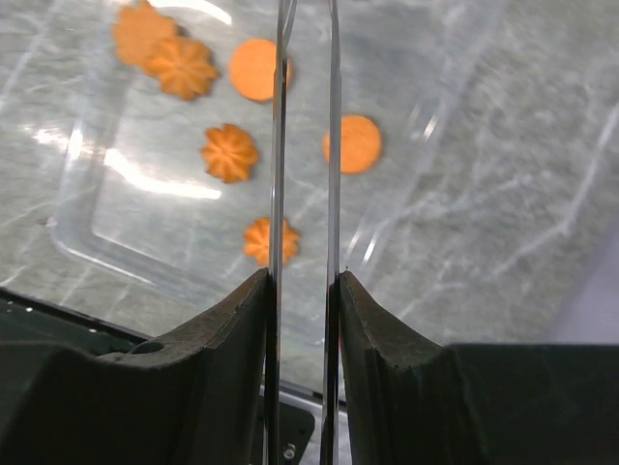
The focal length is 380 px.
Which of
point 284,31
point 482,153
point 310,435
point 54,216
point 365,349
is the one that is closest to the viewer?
point 365,349

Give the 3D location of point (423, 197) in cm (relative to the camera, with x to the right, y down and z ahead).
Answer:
(8.3, -2.6, 29.7)

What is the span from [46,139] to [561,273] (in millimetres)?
426

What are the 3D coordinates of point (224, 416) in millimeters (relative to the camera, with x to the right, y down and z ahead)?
(-20, 40, 81)

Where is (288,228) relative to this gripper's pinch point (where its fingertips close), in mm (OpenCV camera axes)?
(-17, -20, 156)

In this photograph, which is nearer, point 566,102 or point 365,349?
point 365,349

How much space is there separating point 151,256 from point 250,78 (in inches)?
6.47

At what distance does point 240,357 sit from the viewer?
9.5 cm

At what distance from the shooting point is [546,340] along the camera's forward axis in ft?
1.08

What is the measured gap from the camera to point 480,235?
305 millimetres

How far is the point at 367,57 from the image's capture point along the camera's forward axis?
0.892ft

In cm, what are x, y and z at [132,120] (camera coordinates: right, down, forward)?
(-14.0, -8.3, 28.7)

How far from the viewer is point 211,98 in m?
0.28

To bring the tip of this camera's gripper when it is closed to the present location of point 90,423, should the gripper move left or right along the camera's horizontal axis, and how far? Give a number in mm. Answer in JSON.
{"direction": "left", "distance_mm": 19}

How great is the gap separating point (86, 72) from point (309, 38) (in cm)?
16.7

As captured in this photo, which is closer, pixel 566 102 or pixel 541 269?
pixel 566 102

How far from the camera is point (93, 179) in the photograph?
0.984 feet

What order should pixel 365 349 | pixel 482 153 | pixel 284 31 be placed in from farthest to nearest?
pixel 482 153 → pixel 284 31 → pixel 365 349

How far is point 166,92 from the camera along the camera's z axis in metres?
0.27

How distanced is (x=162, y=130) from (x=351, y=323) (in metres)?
0.25

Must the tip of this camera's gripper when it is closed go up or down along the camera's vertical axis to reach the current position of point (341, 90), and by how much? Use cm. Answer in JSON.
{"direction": "up", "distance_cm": 12.1}

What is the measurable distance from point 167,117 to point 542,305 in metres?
0.34

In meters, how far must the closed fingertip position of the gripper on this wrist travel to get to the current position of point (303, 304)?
0.18

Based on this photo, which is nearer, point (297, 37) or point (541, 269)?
point (297, 37)

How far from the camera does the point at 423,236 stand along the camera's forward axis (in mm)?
306

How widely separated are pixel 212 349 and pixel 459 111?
10.50 inches

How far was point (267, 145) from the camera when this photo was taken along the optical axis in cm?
28.9
